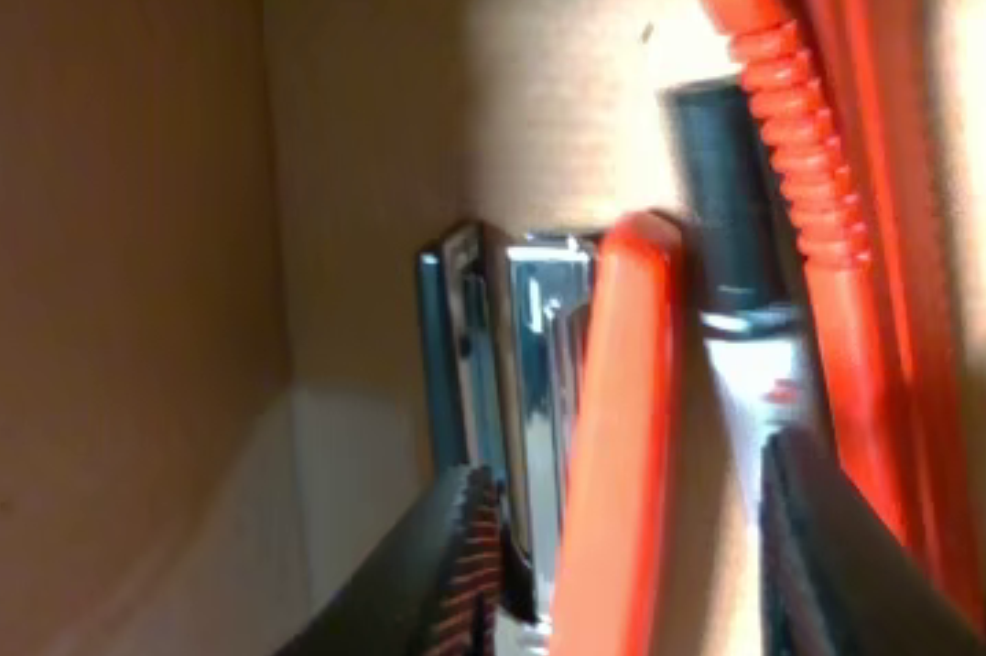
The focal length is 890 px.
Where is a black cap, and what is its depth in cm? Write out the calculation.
Position in the image: (720, 160)
Edge pixels: (708, 84), (751, 308)
Size in the image = √((751 − 708)² + (308 − 84)²) = 228 px
Physical size ≈ 3.2 cm
Depth = focal length × physical size ÷ size in the image = 890 × 3.2 ÷ 228 = 12.5 cm
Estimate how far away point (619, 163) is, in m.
0.147
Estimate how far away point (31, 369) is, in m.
0.114
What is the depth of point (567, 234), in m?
0.146
